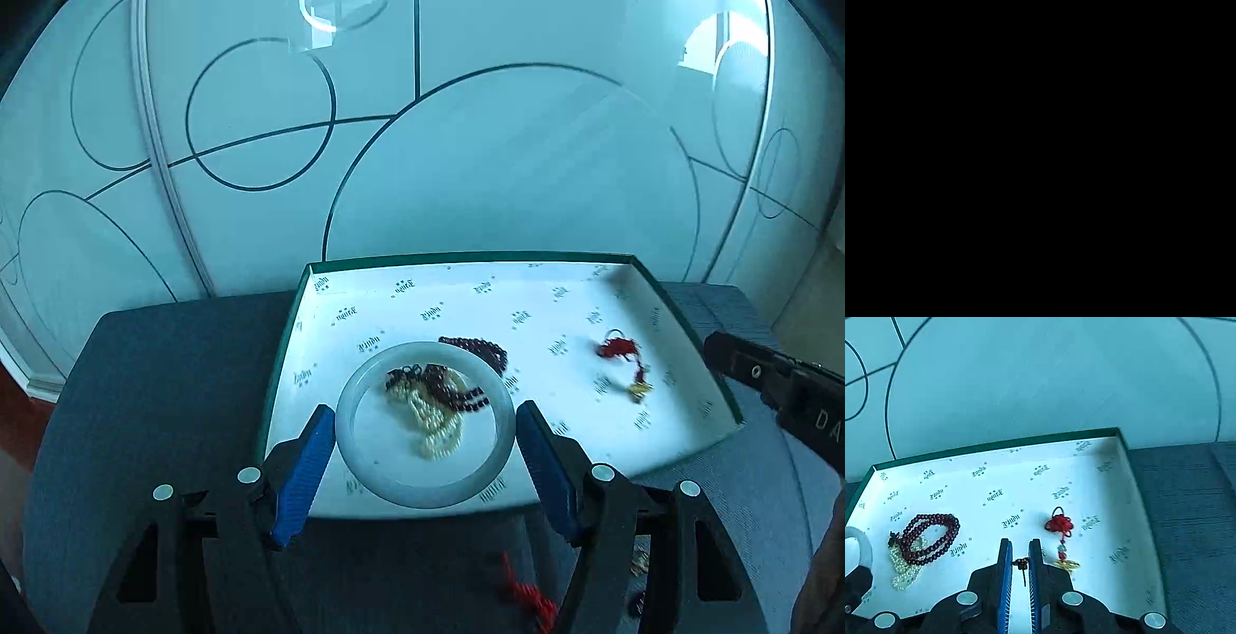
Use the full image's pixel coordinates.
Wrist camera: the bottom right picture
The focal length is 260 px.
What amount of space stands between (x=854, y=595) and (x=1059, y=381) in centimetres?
28.3

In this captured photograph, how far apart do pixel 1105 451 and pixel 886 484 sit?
0.973 ft

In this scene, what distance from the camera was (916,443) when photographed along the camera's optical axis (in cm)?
35.3

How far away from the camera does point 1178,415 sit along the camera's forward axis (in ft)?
1.032

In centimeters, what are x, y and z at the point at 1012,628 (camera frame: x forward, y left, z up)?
(18.2, 2.1, -12.0)

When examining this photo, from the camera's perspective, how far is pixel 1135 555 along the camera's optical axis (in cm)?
21.0

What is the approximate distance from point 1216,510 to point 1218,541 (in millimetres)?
37

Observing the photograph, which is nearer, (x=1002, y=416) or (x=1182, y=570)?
(x=1182, y=570)

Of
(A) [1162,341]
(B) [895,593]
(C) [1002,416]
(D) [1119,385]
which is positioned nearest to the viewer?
(B) [895,593]

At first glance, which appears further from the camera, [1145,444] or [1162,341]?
[1145,444]

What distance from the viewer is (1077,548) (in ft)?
0.740

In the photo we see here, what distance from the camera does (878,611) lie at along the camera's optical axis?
7.78 inches

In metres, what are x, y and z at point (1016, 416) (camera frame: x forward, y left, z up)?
(0.324, 0.029, 0.074)

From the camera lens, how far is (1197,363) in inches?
10.26

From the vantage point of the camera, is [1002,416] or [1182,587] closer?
[1182,587]

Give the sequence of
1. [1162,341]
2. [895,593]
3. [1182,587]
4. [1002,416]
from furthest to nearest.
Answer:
[1002,416] → [1162,341] → [895,593] → [1182,587]

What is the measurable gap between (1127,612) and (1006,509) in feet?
0.515

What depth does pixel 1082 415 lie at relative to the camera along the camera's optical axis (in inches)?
12.62

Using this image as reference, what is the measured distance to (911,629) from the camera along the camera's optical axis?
0.192ft

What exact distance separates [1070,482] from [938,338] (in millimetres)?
218

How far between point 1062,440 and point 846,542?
289mm

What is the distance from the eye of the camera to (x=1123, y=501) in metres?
0.254

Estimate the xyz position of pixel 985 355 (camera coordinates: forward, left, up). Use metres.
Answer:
(0.268, 0.060, 0.134)
